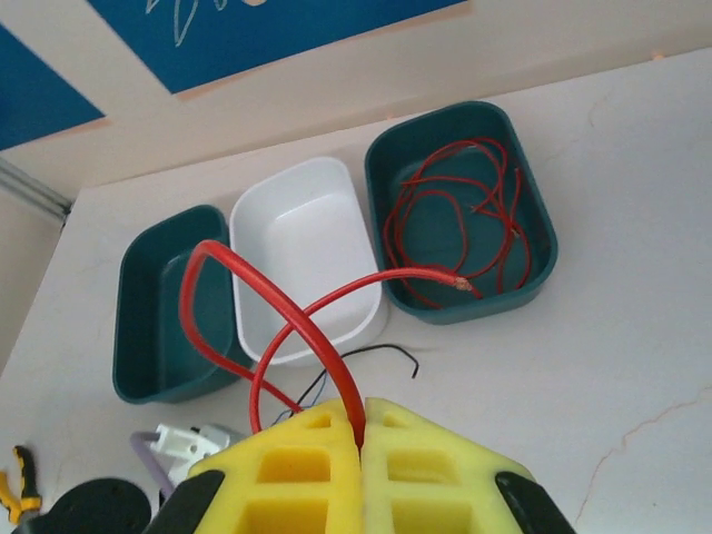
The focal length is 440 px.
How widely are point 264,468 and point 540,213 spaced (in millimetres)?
393

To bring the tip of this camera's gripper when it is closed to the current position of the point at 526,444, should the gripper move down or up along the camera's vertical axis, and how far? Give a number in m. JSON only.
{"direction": "down", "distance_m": 0.122}

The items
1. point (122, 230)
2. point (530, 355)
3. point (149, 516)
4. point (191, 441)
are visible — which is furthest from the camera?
point (122, 230)

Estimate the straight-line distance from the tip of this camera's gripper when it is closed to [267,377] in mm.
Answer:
431

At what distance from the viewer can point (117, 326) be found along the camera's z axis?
531mm

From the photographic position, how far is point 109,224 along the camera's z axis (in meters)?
0.743

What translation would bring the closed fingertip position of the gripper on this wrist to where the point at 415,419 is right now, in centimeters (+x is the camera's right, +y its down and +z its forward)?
(1.0, -0.5, -1.3)

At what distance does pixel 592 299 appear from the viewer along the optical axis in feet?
1.353

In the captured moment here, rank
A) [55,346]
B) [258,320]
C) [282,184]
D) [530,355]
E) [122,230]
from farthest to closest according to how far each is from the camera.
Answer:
[122,230] > [55,346] > [282,184] > [258,320] > [530,355]

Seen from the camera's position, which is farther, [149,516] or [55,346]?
[55,346]

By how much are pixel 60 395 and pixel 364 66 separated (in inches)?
24.02

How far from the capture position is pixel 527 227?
459 mm

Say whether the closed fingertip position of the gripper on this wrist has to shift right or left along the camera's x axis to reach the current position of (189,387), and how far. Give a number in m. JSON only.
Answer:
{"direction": "left", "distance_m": 0.174}

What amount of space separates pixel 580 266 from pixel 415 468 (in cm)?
41.7

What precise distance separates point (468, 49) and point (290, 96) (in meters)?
0.241

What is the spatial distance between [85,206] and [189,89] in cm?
35.5

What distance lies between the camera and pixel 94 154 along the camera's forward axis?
0.728 m

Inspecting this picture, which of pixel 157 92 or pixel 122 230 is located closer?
pixel 157 92

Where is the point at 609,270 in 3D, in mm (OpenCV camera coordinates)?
(246, 4, 418)

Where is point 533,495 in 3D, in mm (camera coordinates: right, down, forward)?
(24, 31, 59)

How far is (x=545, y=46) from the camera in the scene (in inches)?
20.35

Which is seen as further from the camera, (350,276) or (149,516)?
(350,276)

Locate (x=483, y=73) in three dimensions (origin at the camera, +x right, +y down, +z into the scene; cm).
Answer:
(16.6, -24.7, 55.6)

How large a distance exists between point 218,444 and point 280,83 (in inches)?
17.96

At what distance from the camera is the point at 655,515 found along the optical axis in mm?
329

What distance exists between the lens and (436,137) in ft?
1.722

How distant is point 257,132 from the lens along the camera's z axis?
0.669m
